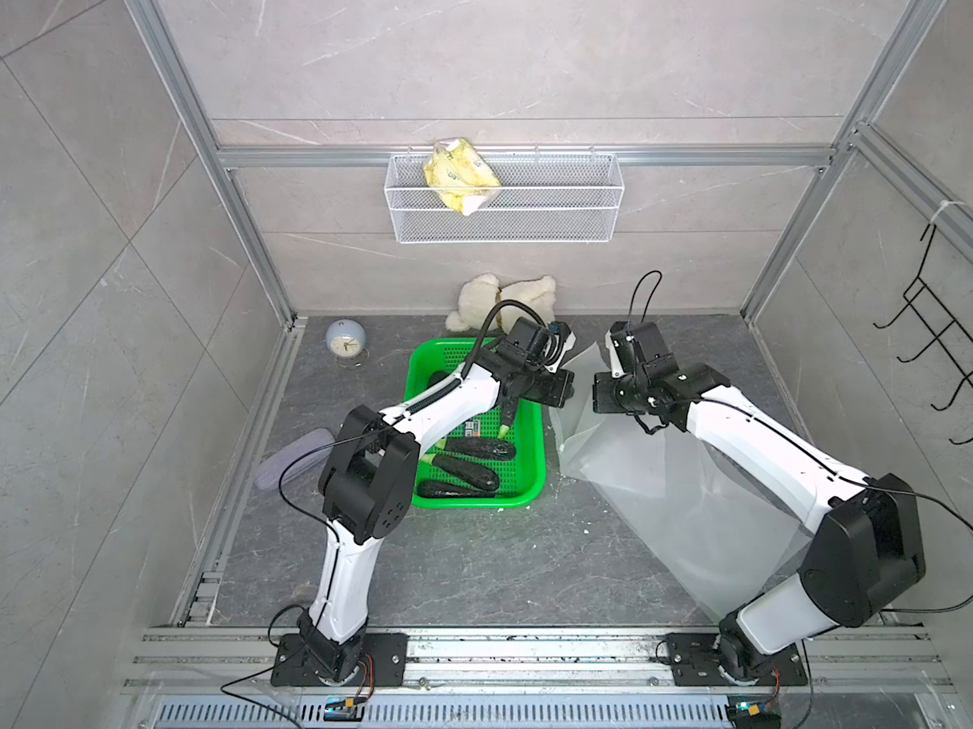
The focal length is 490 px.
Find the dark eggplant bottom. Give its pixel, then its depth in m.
(427, 488), 0.896 m
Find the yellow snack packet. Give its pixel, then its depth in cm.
(455, 168), 88.0 cm
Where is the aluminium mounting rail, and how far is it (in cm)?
(174, 662), 76.3 cm
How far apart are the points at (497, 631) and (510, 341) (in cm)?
46.8
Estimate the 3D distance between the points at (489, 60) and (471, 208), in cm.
24.3
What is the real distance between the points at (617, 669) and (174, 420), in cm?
83.6
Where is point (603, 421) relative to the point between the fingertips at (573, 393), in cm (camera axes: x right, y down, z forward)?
3.9, 4.2, -8.0
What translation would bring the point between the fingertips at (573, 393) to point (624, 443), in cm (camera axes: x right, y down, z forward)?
11.0, 10.6, 5.5
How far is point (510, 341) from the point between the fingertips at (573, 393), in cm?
22.7
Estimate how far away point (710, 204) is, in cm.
103.4
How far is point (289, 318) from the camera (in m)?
1.248
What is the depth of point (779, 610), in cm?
57.4
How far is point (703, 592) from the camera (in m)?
0.814
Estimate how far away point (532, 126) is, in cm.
90.2
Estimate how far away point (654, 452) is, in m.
0.968
